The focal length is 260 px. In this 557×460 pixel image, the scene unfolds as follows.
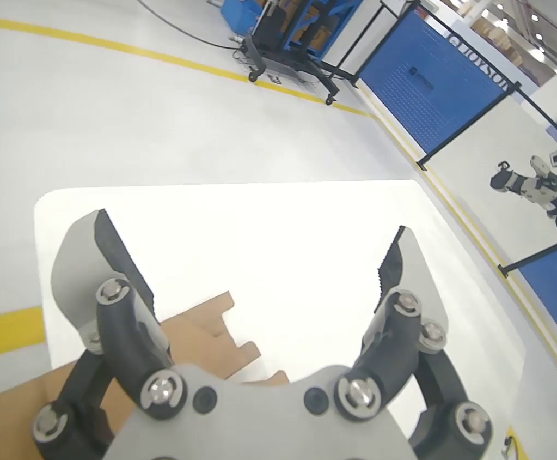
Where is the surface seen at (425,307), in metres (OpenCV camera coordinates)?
(0.050, 0.026, 0.090)

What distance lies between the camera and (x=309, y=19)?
8.054ft

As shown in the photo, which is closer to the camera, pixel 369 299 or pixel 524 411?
pixel 369 299

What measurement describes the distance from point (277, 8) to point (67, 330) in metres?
2.486

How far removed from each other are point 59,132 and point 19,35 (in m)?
0.711

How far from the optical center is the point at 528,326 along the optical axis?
240.5cm

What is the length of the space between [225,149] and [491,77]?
292.2cm

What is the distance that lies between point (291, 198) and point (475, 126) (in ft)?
10.605

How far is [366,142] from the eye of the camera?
262.5 centimetres

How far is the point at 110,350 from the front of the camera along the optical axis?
0.221 ft

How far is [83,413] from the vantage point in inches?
2.68

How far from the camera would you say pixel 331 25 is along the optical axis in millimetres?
2666

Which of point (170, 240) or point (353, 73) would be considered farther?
point (353, 73)

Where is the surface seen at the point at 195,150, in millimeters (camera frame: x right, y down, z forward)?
(-422, -404, 1281)

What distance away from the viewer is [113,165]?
0.994 meters

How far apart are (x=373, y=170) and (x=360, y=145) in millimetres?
324

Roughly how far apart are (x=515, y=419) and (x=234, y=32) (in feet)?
12.259

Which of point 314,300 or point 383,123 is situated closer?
point 314,300

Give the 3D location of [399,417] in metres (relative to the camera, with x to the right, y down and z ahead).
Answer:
(0.162, 0.250, 0.354)

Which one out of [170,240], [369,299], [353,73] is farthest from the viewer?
[353,73]

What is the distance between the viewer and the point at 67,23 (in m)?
1.266

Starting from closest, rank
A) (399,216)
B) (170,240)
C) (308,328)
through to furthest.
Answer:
(170,240), (308,328), (399,216)

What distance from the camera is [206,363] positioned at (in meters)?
0.240
